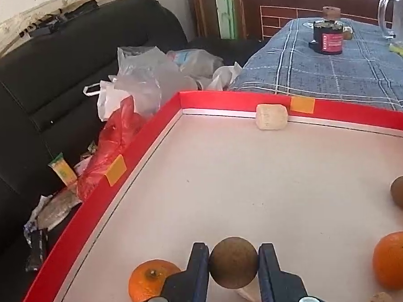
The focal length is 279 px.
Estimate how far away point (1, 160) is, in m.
0.607
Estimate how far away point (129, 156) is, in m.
0.212
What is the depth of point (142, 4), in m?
0.996
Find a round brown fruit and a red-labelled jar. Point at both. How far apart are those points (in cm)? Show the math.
Round brown fruit: at (234, 268), depth ≈ 10.8 cm
Red-labelled jar: at (327, 38), depth ≈ 43.0 cm
Gap in the image plane ≈ 33.2 cm
Depth gap = 43.0 − 10.8 = 32.2 cm
Straight-line distance = √(gap in the image plane² + depth gap²) = √(33.2² + 32.2²) = 46.3 cm
